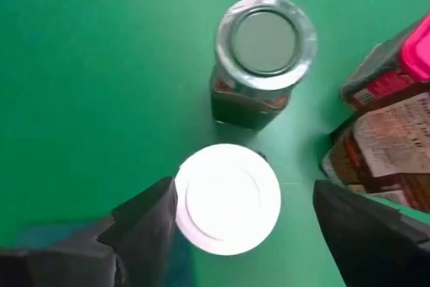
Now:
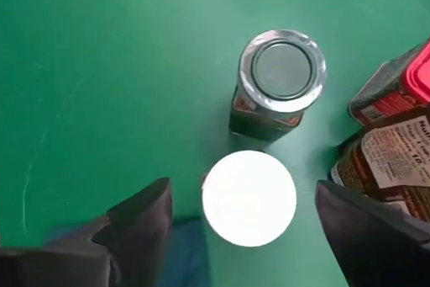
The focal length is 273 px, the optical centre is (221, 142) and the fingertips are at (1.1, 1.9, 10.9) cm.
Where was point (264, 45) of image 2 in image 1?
[243, 14]
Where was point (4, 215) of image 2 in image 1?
out of view
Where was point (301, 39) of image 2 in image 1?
[285, 7]
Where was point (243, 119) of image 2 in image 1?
[224, 103]
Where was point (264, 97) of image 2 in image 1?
[245, 73]
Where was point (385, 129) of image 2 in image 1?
[380, 111]
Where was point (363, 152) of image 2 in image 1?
[355, 139]
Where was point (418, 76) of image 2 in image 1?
[416, 51]
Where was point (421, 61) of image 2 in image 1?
[419, 35]
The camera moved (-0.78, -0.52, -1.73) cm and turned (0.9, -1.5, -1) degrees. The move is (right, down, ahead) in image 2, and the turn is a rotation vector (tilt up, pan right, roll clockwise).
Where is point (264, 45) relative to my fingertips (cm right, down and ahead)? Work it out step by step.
In image 1: (243, 14)
Lens distortion: small
Corrected for the turn = (243, 14) rotated by (-0.9, 1.5, 1) degrees = (252, 19)
Shift in y = 19 - 45 = -26 px
Pixels from centre = 19 - 142 = -123 px
Depth = (focal length * move down - pixels from centre * move ahead) / shift = (273 * (-0.52) - (-123) * (-1.73)) / (-26) = (-141.96 - 212.79) / (-26) = -354.75 / (-26) = 13.6 cm
Right of the camera = (x - centre x) * depth / focal length = (264 - 221) * 13.6 / 273 = 2.1 cm
Down from the camera = (y - centre y) * depth / focal length = (45 - 142) * 13.6 / 273 = -4.8 cm
Offset = (right, down, depth) - fingertips = (2.1, -4.8, 13.6) - (1.1, 1.9, 10.9) = (1.0, -6.7, 2.7) cm
Is that point where the fingertips would close? no
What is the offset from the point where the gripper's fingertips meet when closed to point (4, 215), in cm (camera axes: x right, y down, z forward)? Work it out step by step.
In image 1: out of view, so can't triangulate
Depth: about 22.7 cm
Right of the camera: about -18.3 cm
Down from the camera: about 6.1 cm
Offset = (right, down, depth) - fingertips = (-18.3, 6.1, 22.7) - (1.1, 1.9, 10.9) = (-19.4, 4.2, 11.8) cm
Is that point where the fingertips would close? no
